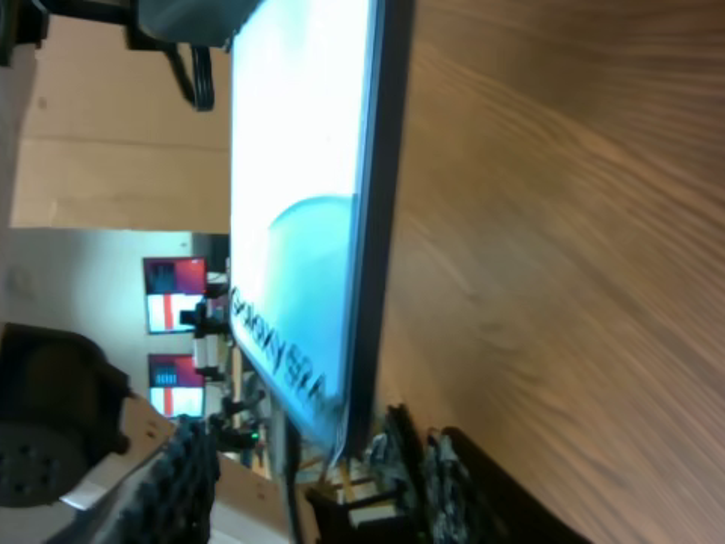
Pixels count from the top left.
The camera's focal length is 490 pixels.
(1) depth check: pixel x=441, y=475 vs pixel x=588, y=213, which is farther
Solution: Pixel x=588, y=213
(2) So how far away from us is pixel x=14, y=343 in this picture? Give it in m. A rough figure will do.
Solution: 0.28 meters
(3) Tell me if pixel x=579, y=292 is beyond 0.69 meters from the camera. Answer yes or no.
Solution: No
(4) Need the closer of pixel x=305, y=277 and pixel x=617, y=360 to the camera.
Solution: Pixel x=305, y=277
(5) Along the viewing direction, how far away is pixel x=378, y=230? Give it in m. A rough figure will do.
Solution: 0.09 meters
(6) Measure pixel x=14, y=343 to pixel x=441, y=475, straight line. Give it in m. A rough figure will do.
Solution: 0.30 meters
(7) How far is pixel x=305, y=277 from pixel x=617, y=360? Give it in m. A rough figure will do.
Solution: 0.25 meters
